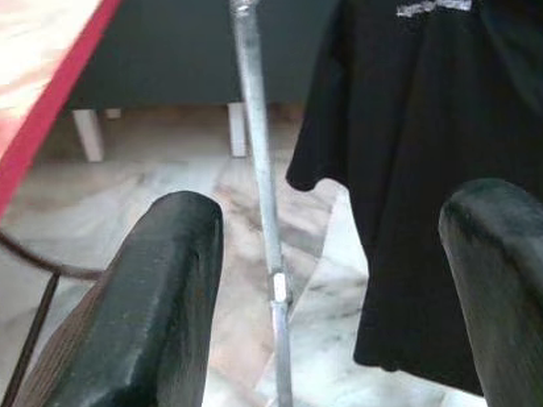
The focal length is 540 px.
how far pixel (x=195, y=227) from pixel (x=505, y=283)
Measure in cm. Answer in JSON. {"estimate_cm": 4.6}
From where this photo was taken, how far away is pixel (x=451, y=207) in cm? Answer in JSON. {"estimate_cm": 9.8}
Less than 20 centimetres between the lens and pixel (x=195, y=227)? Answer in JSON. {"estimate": true}
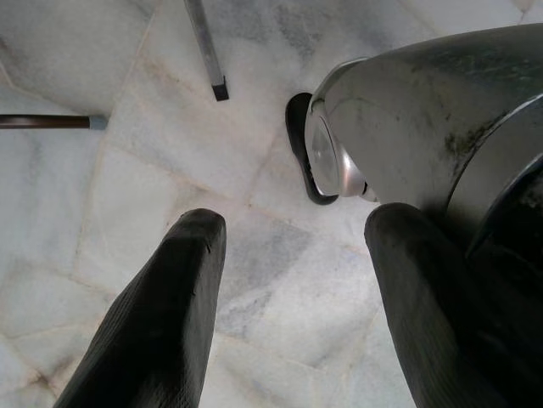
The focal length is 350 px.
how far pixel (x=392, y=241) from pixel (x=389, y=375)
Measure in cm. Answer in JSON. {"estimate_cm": 70.4}
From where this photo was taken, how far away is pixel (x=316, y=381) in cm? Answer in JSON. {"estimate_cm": 66.8}
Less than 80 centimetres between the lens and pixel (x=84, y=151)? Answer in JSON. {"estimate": true}
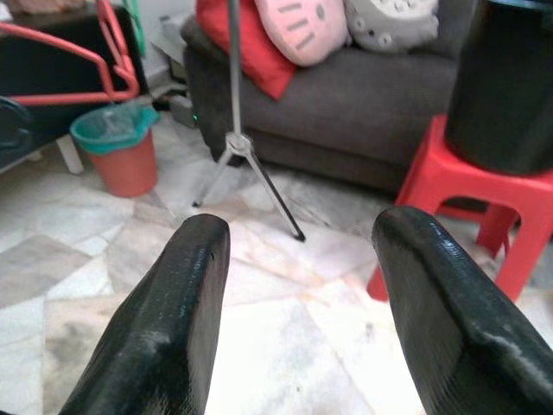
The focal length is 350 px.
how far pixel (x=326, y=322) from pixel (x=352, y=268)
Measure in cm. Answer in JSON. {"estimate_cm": 20.3}
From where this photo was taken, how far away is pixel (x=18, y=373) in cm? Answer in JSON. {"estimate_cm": 80.8}
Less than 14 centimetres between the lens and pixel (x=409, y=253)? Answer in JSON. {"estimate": true}
